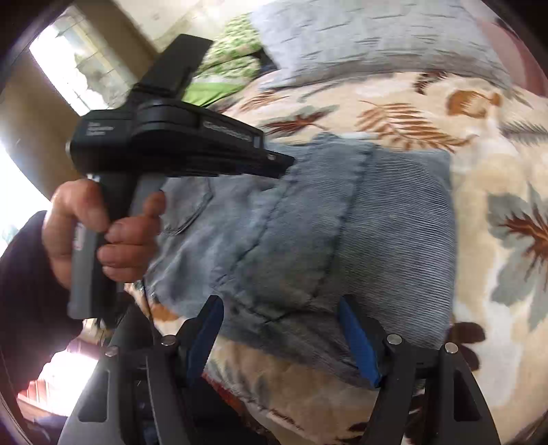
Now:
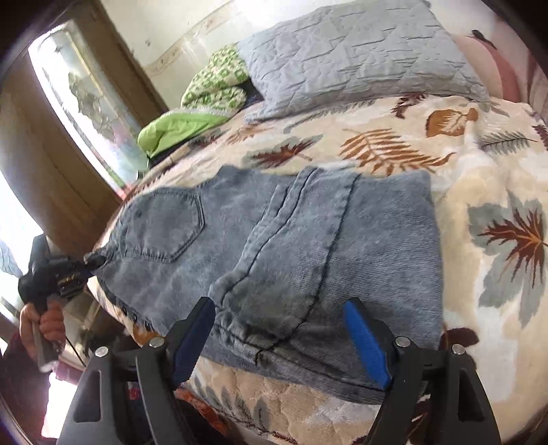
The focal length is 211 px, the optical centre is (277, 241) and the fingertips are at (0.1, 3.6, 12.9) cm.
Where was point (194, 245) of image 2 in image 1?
[202, 216]
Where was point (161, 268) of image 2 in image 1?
[169, 241]
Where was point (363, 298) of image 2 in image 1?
[375, 276]
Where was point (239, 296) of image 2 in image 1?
[248, 266]
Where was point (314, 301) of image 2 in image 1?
[324, 275]
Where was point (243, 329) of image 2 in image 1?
[251, 298]
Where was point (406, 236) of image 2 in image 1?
[422, 213]
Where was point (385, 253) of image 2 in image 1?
[400, 229]
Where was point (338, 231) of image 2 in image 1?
[352, 200]
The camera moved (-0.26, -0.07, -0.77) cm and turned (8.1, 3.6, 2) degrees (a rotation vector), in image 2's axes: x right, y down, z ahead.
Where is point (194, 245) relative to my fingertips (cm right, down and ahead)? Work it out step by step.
In image 1: (202, 216)
Lens distortion: small
With the camera's turn undone = (202, 216) rotated by (-8.1, -3.6, -2) degrees = (187, 249)
Disparity in x = 187 - 194 = -7 px, too small to triangulate
Depth ~ 22.9 cm
Right of the camera ~ -9.6 cm
Down from the camera ~ 0.5 cm
Offset = (right, down, depth) - fingertips = (-9.6, 0.5, 22.9) - (0.1, 3.6, 12.9) = (-9.7, -3.1, 10.0) cm
Would the fingertips close on that exact spot? no
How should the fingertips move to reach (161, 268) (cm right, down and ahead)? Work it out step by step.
In image 1: (169, 241)
Lens distortion: too large to triangulate
Depth ~ 22.7 cm
Right of the camera ~ -14.2 cm
Down from the camera ~ 3.3 cm
Offset = (right, down, depth) - fingertips = (-14.2, 3.3, 22.7) - (0.1, 3.6, 12.9) = (-14.3, -0.3, 9.8) cm
Would the fingertips close on that exact spot? no
